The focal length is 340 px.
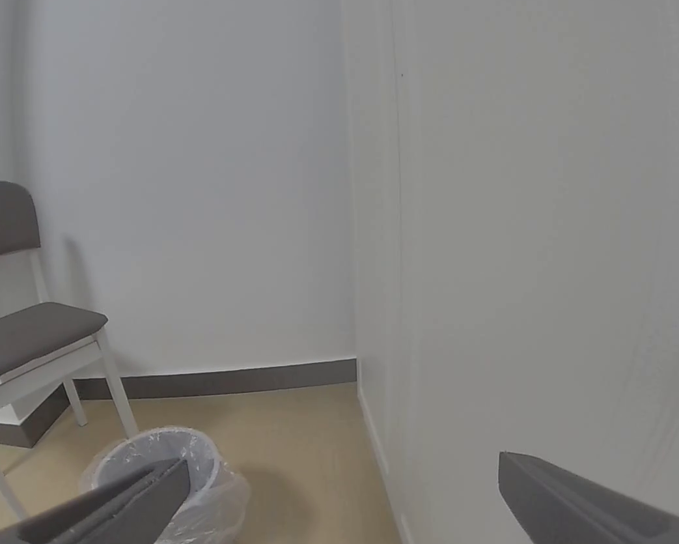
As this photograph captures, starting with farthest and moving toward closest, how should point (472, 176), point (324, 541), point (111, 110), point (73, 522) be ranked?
point (111, 110) → point (324, 541) → point (472, 176) → point (73, 522)

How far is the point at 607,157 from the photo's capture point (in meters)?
0.119

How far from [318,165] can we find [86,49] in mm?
819

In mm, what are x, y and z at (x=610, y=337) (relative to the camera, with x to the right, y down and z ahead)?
(122, 28, 124)

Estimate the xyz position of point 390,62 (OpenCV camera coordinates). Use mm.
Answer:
(64, -265, 388)

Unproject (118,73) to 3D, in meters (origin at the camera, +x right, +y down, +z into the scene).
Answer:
(-0.645, -0.593, 0.803)

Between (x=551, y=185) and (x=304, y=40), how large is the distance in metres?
0.951

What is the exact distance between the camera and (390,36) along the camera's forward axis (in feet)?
1.231

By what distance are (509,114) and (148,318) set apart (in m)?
1.115

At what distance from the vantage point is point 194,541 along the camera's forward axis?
0.378m

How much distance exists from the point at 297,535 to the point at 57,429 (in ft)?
2.970

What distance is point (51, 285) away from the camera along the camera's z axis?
0.921 meters

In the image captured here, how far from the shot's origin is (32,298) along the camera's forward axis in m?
0.883

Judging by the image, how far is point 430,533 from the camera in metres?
0.347

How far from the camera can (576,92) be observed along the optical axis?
12.9cm

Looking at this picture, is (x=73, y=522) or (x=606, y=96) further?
(x=606, y=96)

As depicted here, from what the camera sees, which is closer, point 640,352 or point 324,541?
point 640,352

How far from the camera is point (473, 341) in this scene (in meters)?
0.255

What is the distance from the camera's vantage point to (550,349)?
0.166 meters

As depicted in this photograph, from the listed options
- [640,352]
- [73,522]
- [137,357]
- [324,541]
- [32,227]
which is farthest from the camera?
[137,357]

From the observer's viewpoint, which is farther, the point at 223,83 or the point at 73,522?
the point at 223,83

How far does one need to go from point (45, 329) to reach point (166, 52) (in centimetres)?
80.0

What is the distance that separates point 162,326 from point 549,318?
1101 millimetres
